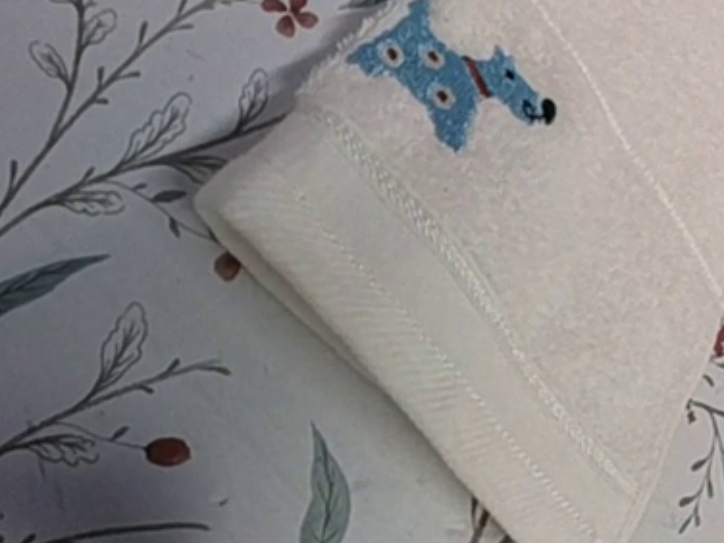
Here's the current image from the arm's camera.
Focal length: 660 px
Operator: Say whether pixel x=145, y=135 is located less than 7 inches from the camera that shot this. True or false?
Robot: True.
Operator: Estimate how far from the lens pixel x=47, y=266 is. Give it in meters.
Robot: 0.110
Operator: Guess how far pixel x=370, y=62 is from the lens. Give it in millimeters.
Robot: 134
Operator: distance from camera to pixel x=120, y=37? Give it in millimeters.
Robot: 121
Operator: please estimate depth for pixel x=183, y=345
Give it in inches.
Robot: 4.7
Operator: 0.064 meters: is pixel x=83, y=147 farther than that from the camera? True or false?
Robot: True.
